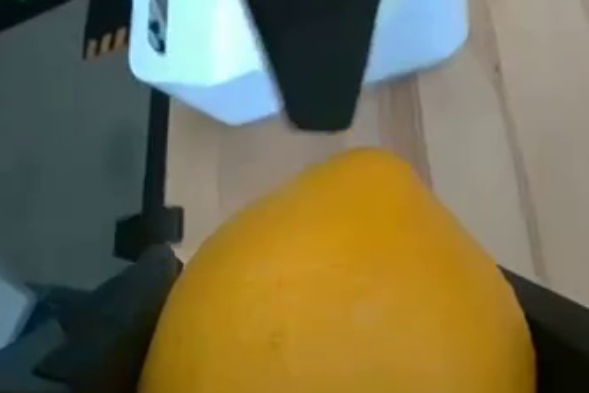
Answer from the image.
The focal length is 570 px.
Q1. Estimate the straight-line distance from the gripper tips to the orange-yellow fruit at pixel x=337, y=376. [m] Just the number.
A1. 0.051

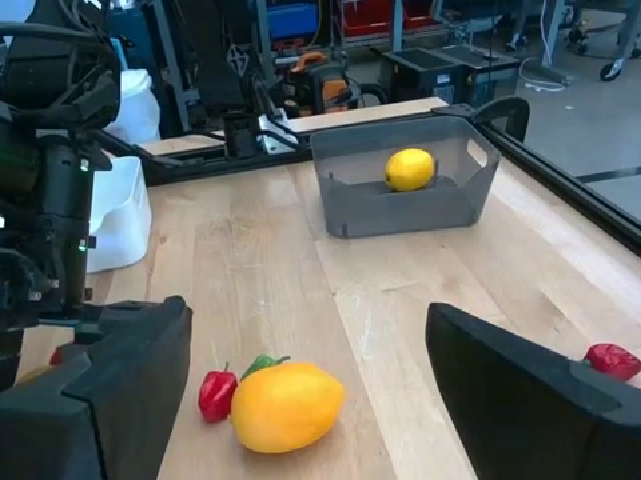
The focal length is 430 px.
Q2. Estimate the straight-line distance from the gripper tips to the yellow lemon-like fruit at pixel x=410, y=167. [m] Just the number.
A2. 0.449

